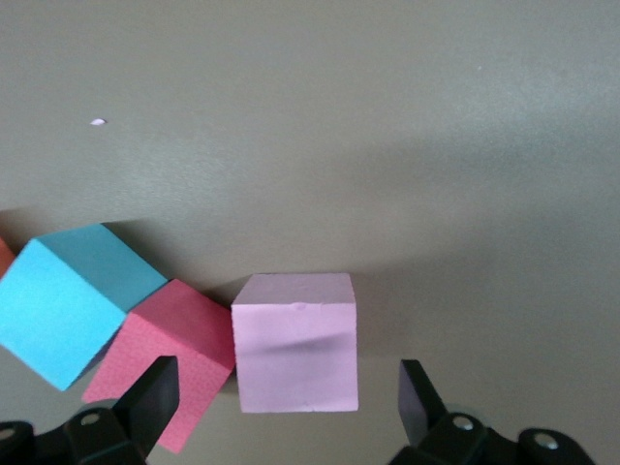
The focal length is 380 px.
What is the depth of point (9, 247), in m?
0.247
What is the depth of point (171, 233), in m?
0.243
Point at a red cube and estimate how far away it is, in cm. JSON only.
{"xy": [199, 353], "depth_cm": 19.4}
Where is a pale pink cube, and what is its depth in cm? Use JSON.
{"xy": [294, 342], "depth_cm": 19.1}
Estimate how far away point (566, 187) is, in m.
0.233
